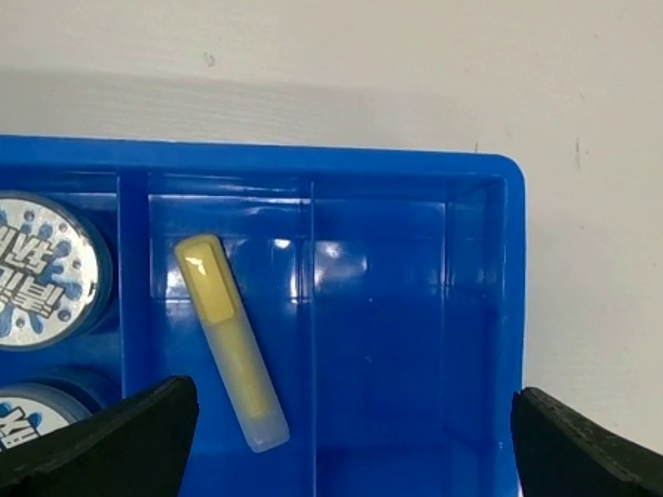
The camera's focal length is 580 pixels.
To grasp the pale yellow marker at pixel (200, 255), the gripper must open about 2.3 cm.
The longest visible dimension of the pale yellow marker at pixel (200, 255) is 11.6 cm.
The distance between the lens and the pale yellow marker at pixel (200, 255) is 29.3 cm.
